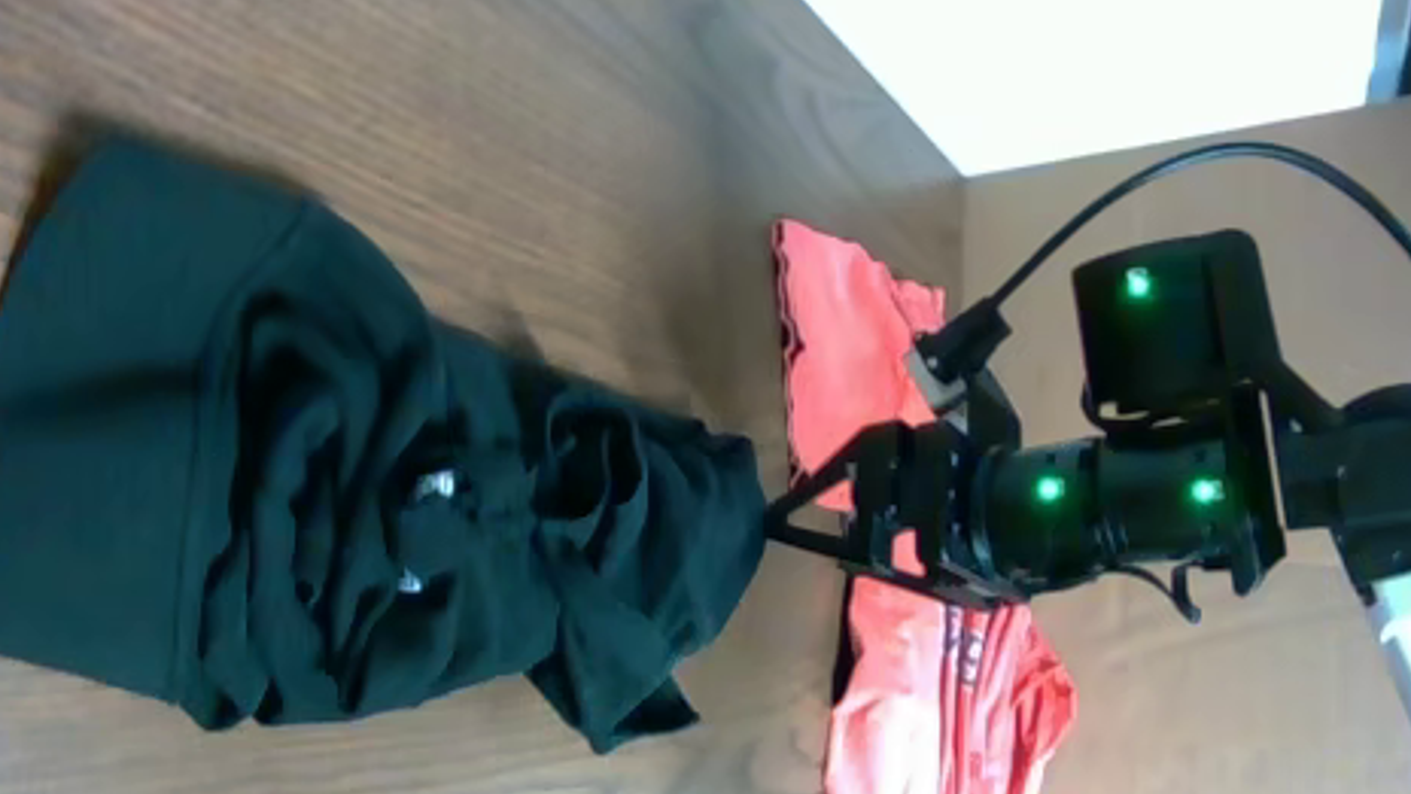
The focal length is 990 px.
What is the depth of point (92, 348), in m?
0.29
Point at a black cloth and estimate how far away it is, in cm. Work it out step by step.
Location: (314, 518)
Edge pixels: (278, 721), (419, 306)
Apparent size = sqrt((419 - 278)^2 + (721 - 306)^2) = 438 px
Real size ≈ 15.1 cm
Distance from the camera = focal length * real size / apparent size = 990 * 15.1 / 438 = 34.1 cm
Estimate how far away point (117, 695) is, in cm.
30.6
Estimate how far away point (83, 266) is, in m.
0.29
